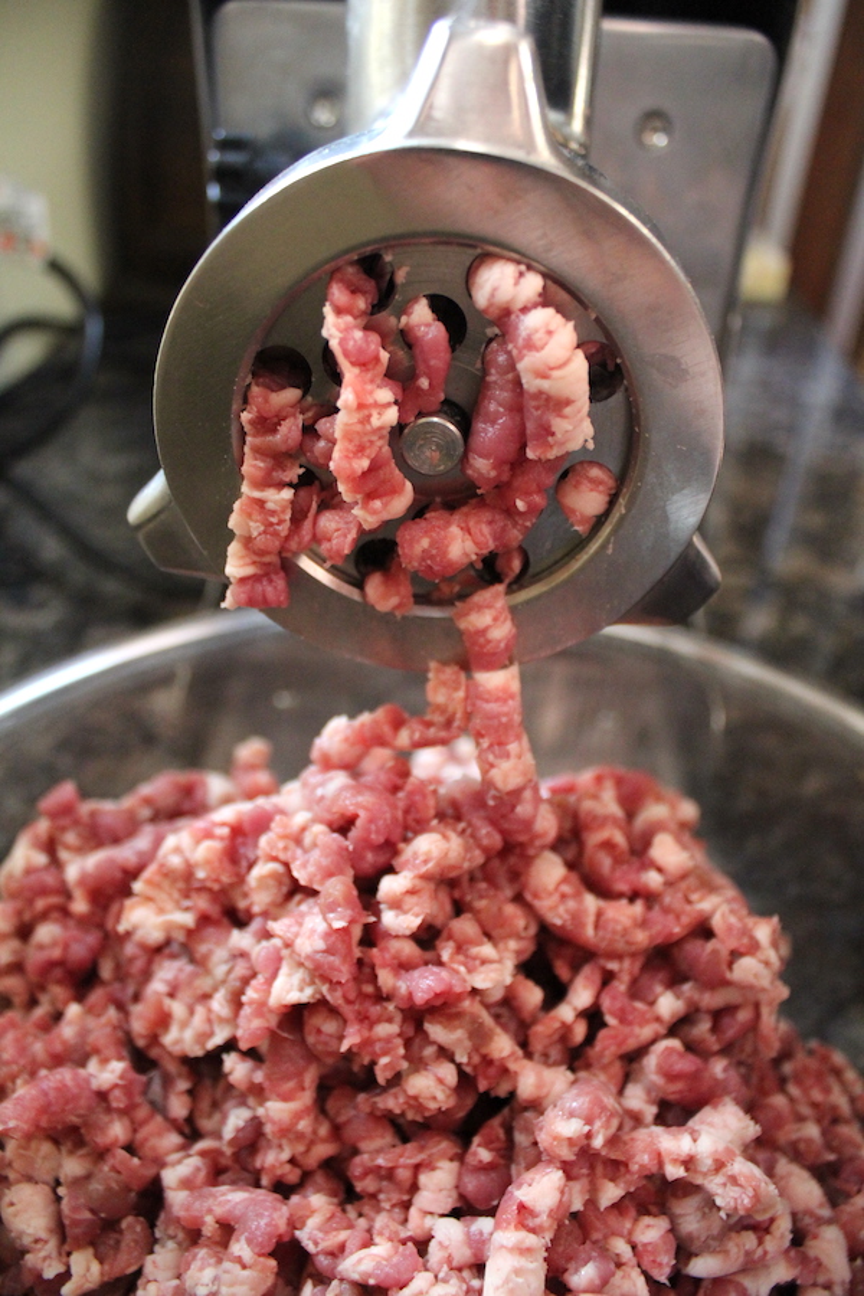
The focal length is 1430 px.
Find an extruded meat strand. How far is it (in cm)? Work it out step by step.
Pixel: (363, 403)
Edges: (346, 268), (378, 524)
Span in the image = √((378 − 346)² + (524 − 268)²) = 258 px
Physical span ≈ 3.9 cm
Distance = focal length × physical span / span in the image = 1430 × 3.9 / 258 = 21.6 cm
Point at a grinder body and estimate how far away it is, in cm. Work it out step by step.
Pixel: (432, 236)
Edges: (329, 150), (622, 617)
Span in the image = √((622 − 329)² + (617 − 150)²) = 551 px
Physical span ≈ 8.2 cm
Distance = focal length × physical span / span in the image = 1430 × 8.2 / 551 = 21.3 cm
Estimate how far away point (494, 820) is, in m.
0.285
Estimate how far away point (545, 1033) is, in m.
0.284
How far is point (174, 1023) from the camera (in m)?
0.292
